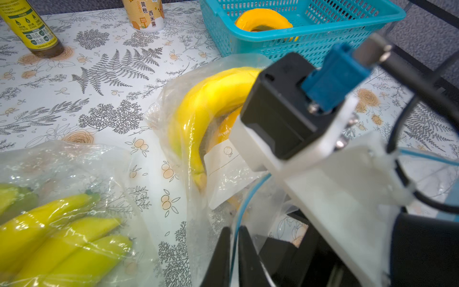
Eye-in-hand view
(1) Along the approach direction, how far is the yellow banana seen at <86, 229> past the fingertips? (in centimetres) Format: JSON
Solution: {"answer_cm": 3.5}
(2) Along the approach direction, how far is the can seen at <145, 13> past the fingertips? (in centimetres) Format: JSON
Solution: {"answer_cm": 32.7}
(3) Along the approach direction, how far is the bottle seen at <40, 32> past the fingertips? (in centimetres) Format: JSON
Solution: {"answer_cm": 23.6}
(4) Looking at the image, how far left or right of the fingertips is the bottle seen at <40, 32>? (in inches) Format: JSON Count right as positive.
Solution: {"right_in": -11.8}
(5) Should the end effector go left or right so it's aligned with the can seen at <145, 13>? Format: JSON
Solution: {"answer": "left"}
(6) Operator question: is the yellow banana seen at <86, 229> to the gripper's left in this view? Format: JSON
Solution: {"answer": true}
